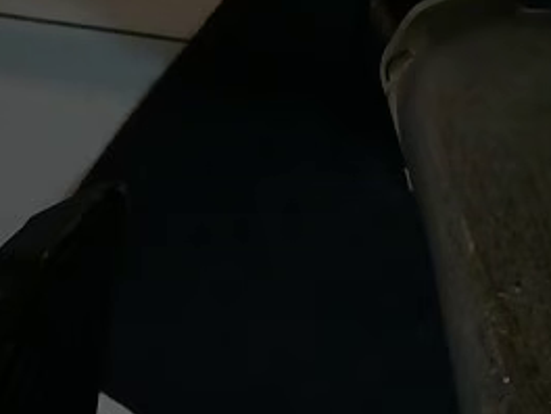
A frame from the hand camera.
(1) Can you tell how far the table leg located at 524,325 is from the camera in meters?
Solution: Around 0.12 m.
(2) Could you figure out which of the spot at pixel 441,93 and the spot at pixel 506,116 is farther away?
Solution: The more distant is the spot at pixel 441,93.
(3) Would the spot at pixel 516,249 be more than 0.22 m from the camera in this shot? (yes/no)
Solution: No
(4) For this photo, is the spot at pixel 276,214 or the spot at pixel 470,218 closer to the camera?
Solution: The spot at pixel 470,218 sits closer.
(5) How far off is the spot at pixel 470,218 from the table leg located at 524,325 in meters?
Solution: About 0.03 m.
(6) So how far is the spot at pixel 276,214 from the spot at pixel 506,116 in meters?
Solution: It comes to 0.27 m.
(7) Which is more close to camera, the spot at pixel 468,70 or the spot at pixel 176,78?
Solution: The spot at pixel 468,70 is in front.
